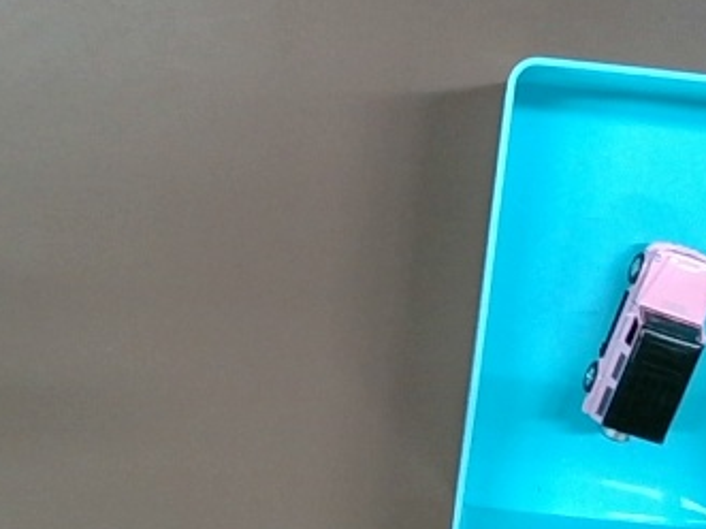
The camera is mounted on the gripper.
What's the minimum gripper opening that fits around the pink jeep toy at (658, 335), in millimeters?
57 mm
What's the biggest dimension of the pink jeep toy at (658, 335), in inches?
5.0 in
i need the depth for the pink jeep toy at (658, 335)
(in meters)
0.510 m
